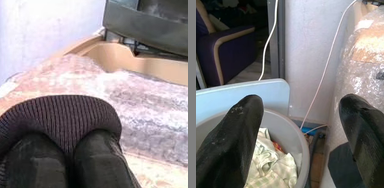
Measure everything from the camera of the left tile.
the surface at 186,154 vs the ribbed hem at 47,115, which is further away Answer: The surface at 186,154.
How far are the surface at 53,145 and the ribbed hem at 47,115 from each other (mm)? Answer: About 8mm.
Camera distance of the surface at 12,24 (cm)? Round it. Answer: About 89cm.
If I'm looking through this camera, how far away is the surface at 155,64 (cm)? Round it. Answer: About 62cm.
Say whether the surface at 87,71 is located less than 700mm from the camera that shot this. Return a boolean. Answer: True
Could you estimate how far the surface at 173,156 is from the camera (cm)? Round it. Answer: About 27cm.
